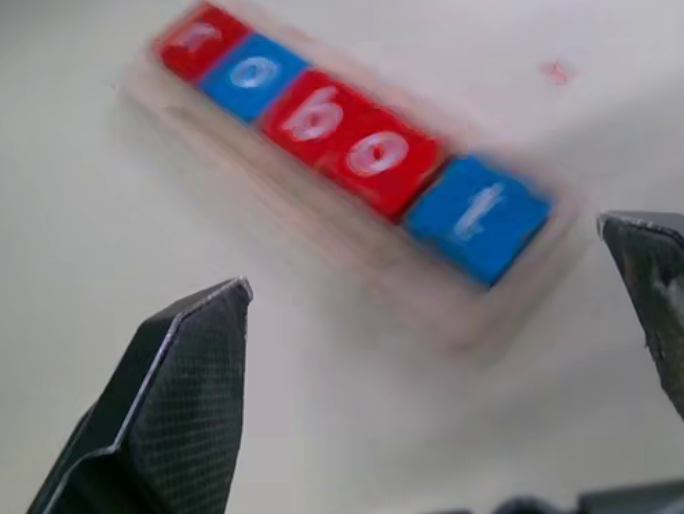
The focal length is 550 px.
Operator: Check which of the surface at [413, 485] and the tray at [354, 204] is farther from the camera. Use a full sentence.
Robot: Between the tray at [354, 204] and the surface at [413, 485], the one that lies farther from the camera is the tray at [354, 204].
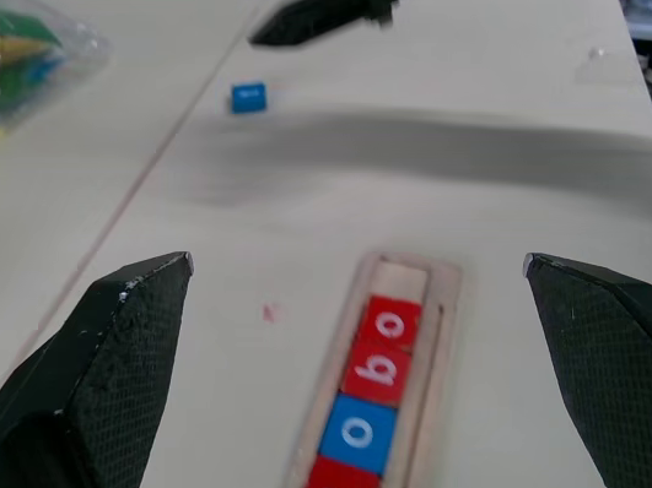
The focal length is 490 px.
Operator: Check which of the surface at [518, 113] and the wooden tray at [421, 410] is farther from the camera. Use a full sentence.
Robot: Between the wooden tray at [421, 410] and the surface at [518, 113], the one that lies farther from the camera is the surface at [518, 113].
